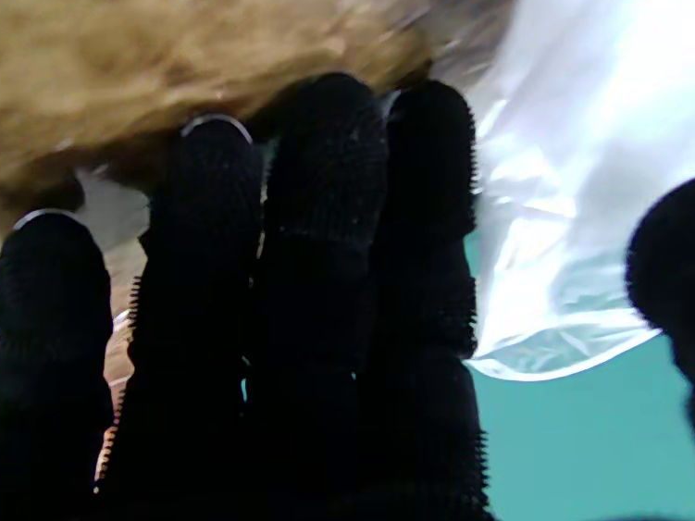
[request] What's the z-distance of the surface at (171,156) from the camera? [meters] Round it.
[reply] ~0.08 meters.
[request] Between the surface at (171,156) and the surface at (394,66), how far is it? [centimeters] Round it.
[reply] ~4 centimeters.
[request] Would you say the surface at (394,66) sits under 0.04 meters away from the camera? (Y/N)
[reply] N.
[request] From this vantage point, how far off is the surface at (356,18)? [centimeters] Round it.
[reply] ~7 centimeters.
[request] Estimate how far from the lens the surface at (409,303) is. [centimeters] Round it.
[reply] ~9 centimeters.
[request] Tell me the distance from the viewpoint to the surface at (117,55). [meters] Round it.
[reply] ~0.06 meters.
